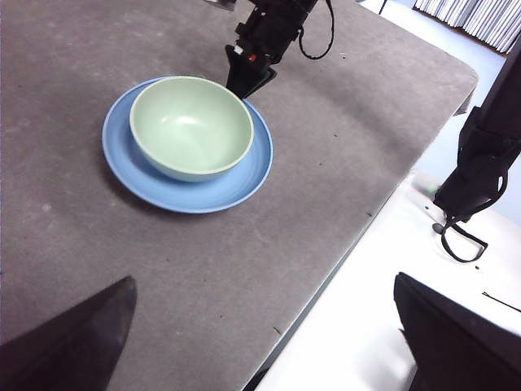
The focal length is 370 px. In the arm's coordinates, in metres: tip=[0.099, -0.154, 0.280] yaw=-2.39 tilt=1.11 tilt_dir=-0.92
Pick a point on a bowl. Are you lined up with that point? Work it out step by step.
Bowl: at (191, 125)
Where the gripper would land if lowered straight down: below the image
Offset right in the image ≈ -0.063 m
Offset up in the image ≈ 0.347 m
Image right, in the arm's axes = (cos(yaw), sin(yaw)) = (cos(-2.39), sin(-2.39)) = (-0.731, -0.683)
Image up, in the arm's axes = (-sin(yaw), cos(yaw)) = (0.683, -0.731)
Move = offset right · image right + offset up · image up = -0.063 · (-0.731, -0.683) + 0.347 · (0.683, -0.731) = (0.283, -0.211) m
Goal = tip + move = (0.099, -0.154) + (0.283, -0.211) = (0.382, -0.365) m
Distance to move = √(0.283² + (-0.211)²) = 0.353 m
Lined up (within 0.02 m)? 0.353 ≥ 0.02, so no
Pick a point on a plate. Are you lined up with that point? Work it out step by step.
Plate: at (245, 174)
Where the gripper would land if lowered straight down: below the image
Offset right in the image ≈ 0.014 m
Offset up in the image ≈ 0.286 m
Image right, in the arm's axes = (cos(yaw), sin(yaw)) = (cos(-2.39), sin(-2.39)) = (-0.731, -0.683)
Image up, in the arm's axes = (-sin(yaw), cos(yaw)) = (0.683, -0.731)
Move = offset right · image right + offset up · image up = 0.014 · (-0.731, -0.683) + 0.286 · (0.683, -0.731) = (0.185, -0.219) m
Goal = tip + move = (0.099, -0.154) + (0.185, -0.219) = (0.284, -0.373) m
Distance to move = √(0.185² + (-0.219)²) = 0.287 m
Lined up (within 0.02 m)? 0.287 ≥ 0.02, so no
